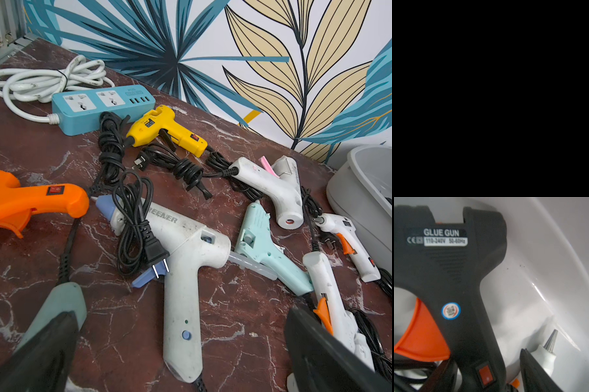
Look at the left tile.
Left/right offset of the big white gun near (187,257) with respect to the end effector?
Estimate: 0.007 meters right.

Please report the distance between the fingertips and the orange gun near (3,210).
It measures 0.197 meters.

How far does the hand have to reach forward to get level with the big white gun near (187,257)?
Around 0.123 meters forward.

